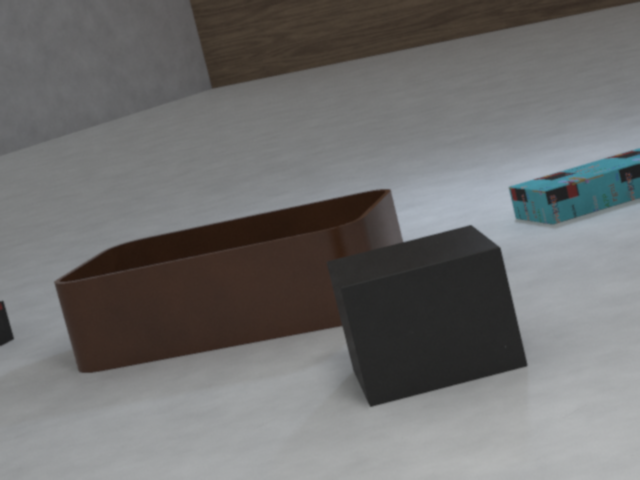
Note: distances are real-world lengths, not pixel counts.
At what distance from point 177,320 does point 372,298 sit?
38.1 cm

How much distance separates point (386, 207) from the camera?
62.81 inches

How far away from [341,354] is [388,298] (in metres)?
0.21

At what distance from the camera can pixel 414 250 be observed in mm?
1261

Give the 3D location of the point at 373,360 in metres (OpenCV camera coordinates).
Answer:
(0.038, 0.087, 1.198)

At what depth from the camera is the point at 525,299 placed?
56.03 inches

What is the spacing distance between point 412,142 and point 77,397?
1390 millimetres

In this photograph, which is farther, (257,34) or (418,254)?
(257,34)

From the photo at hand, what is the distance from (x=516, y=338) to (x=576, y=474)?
25.9cm

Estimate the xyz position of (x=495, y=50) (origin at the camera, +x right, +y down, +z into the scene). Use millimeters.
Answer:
(463, -500, 4396)

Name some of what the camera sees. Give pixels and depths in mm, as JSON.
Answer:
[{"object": "bin", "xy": [219, 282], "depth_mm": 1514}]

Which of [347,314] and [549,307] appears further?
[549,307]

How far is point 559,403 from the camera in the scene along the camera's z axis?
1098 mm

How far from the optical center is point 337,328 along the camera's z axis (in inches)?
58.75

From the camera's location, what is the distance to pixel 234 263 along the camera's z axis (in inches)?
59.32

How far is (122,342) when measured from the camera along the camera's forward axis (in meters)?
1.55

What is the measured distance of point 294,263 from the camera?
1494 millimetres

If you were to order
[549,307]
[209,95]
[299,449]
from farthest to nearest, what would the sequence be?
[209,95] → [549,307] → [299,449]
